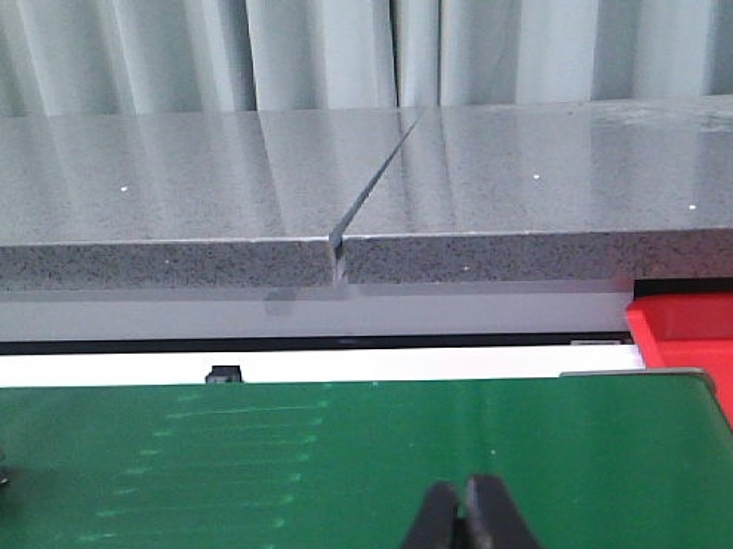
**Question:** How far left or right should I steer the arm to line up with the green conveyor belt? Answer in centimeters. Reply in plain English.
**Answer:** For the fingers to line up with the green conveyor belt, the hand should shift 12 centimeters left.

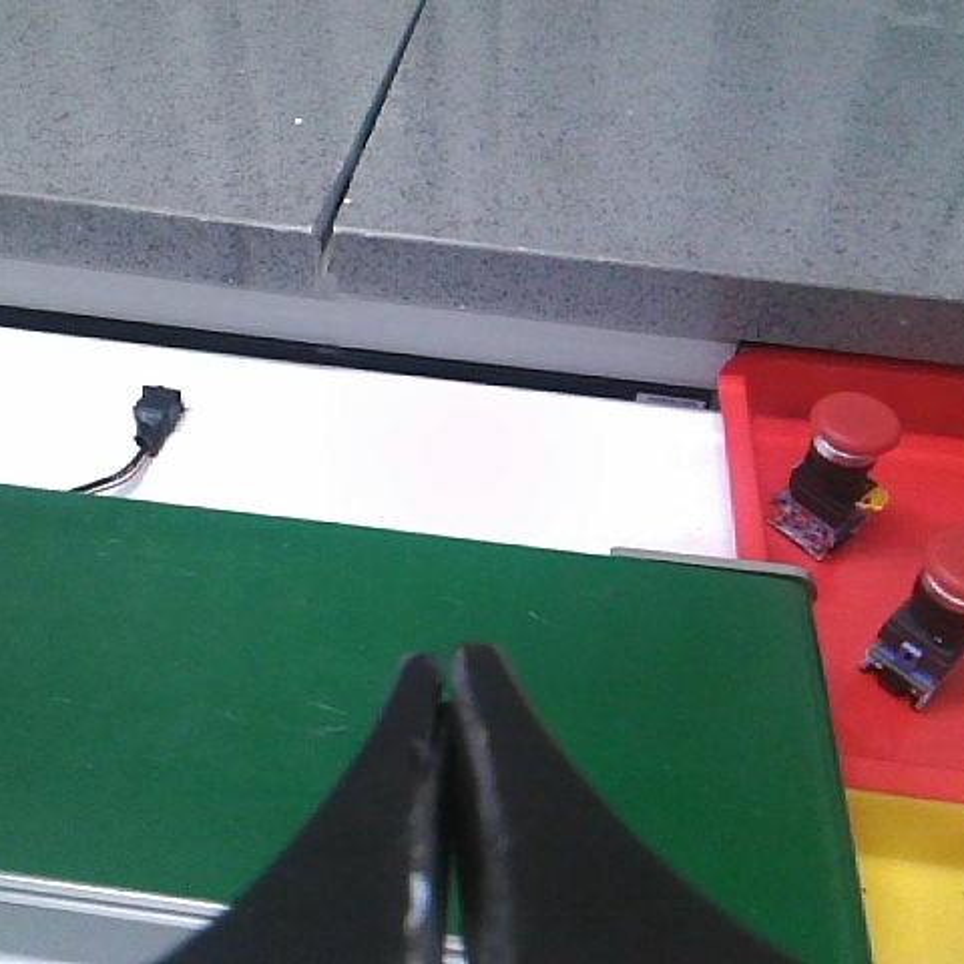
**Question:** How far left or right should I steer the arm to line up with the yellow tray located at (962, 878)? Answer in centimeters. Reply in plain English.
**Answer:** For the fingers to line up with the yellow tray, the hand should shift 19 centimeters right.

